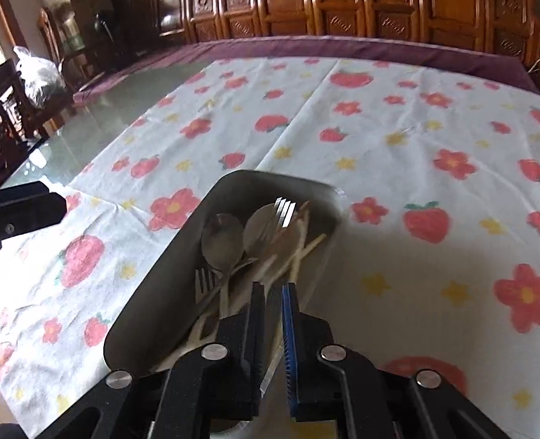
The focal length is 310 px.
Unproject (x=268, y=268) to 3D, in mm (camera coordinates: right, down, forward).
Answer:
(-1, 41, 254)

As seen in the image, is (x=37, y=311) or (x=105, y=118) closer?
(x=37, y=311)

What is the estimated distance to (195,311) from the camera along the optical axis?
0.833 feet

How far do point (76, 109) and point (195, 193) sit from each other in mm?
1514

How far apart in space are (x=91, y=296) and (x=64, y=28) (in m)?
1.941

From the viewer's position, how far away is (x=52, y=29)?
1.220 m

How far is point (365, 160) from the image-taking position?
1.140ft

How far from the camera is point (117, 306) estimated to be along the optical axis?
10.73 inches

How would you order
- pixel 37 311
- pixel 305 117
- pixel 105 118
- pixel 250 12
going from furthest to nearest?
pixel 250 12 → pixel 105 118 → pixel 305 117 → pixel 37 311

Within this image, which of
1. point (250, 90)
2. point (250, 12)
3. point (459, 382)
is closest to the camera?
point (459, 382)

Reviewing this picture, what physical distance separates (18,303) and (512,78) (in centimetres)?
129.3

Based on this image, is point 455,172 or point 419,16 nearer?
point 455,172

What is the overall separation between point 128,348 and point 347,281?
187mm

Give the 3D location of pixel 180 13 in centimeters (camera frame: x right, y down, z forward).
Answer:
(-49.7, -112.8, 135.4)

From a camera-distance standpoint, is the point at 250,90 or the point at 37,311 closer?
the point at 37,311

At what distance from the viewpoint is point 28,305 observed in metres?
0.290

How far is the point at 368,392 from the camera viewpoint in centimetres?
6.4

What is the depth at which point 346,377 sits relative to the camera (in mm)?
70

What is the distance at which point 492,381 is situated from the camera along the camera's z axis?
0.161 m

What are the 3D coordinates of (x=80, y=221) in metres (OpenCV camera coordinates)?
(-0.270, 0.003, 0.377)

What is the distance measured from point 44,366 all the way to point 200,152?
0.347 meters

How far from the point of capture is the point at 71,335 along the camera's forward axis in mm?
255

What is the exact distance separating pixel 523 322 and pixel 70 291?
1.510ft
